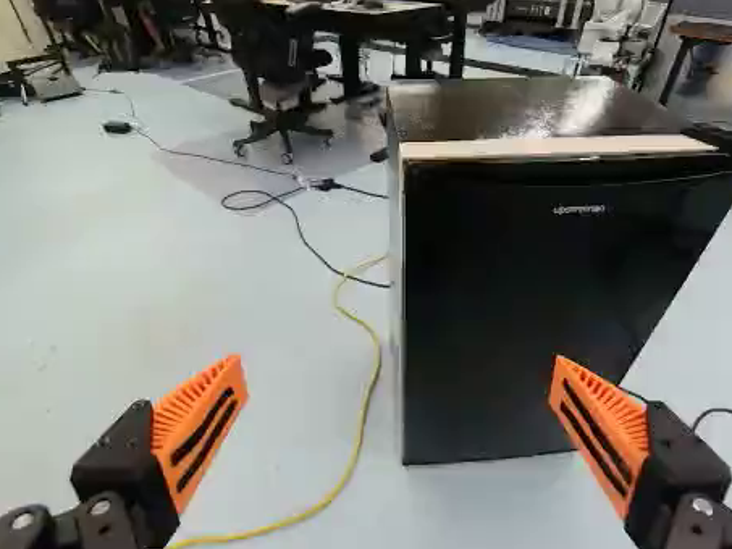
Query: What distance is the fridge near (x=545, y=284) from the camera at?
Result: 58.6 cm
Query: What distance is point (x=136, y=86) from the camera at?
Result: 411.1 cm
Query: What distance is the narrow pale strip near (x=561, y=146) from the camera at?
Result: 50.7 cm
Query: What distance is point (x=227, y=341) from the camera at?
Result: 134.0 cm
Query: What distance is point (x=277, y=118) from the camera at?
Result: 267.3 cm
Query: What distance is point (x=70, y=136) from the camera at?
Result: 301.5 cm
